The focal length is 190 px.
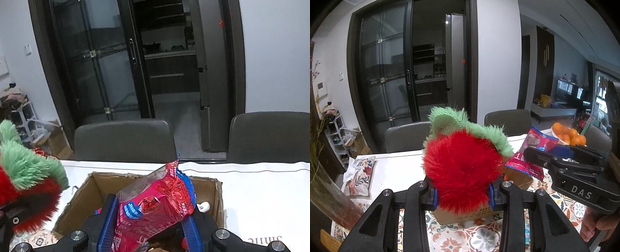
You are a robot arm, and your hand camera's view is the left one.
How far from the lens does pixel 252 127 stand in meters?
0.536

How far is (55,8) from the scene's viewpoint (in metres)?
1.248

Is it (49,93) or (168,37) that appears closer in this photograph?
(49,93)

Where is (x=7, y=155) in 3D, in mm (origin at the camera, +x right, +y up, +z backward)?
(-95, -16, -97)

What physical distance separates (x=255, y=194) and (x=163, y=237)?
0.260 metres

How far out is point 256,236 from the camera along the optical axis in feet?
0.984

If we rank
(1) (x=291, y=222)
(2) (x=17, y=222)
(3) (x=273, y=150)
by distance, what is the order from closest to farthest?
(2) (x=17, y=222), (1) (x=291, y=222), (3) (x=273, y=150)

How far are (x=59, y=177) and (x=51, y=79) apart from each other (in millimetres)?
1634

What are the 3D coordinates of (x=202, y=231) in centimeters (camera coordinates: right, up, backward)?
(2.2, -4.8, -7.7)

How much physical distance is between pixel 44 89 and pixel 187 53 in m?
2.242

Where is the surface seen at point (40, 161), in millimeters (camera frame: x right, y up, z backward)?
(-77, -22, -111)

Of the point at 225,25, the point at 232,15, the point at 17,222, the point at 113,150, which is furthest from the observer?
the point at 225,25

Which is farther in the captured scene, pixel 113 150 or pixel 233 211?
pixel 113 150

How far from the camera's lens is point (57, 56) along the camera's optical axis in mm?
1451

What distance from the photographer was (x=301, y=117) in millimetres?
504

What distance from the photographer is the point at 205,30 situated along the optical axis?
4.179 feet

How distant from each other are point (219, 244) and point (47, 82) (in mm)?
1761

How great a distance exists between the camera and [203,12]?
3.986 ft

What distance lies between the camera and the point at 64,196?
1.616 ft

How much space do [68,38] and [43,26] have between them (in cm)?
27.3

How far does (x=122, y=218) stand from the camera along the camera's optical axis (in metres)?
0.095

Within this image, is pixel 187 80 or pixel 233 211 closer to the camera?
pixel 233 211

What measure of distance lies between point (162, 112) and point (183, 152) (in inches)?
42.67
